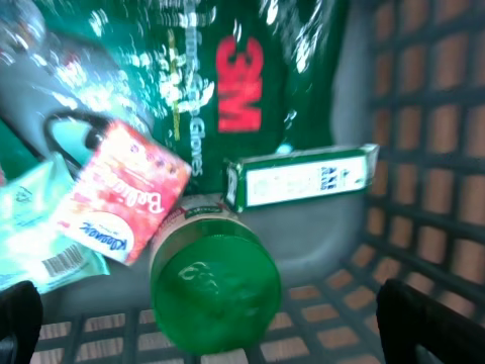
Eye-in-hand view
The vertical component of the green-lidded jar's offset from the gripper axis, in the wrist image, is 44 millimetres down.
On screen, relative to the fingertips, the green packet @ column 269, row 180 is higher.
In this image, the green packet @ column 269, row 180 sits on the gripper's right.
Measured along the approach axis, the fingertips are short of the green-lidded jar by 30 millimetres.
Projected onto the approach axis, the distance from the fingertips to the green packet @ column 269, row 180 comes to 114 millimetres.
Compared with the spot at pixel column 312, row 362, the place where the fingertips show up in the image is higher.
